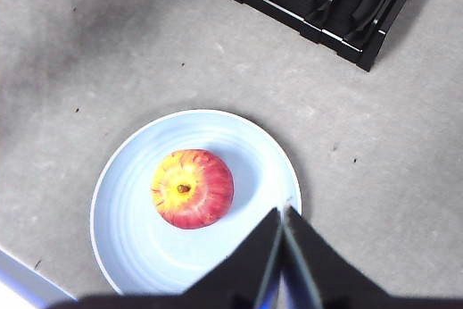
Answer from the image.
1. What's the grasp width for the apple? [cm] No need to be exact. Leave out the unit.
7
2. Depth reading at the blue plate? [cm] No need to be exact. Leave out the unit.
39
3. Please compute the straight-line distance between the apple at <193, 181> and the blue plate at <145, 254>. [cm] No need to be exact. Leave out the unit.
10
